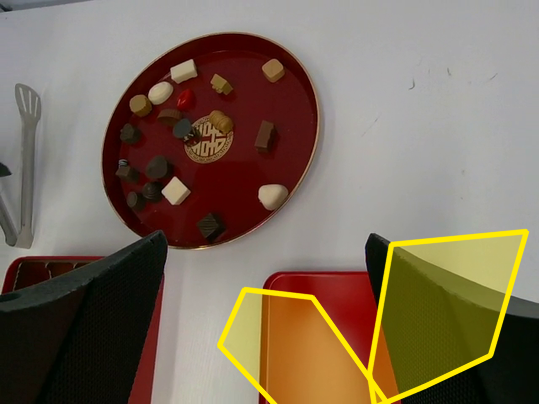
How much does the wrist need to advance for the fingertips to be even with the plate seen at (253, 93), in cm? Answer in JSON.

{"result_cm": 30.8}

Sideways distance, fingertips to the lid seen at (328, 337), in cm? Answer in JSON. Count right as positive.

{"right_cm": 6.1}

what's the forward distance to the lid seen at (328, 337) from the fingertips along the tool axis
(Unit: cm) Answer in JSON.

{"result_cm": 2.6}

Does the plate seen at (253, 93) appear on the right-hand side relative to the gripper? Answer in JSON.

{"result": false}

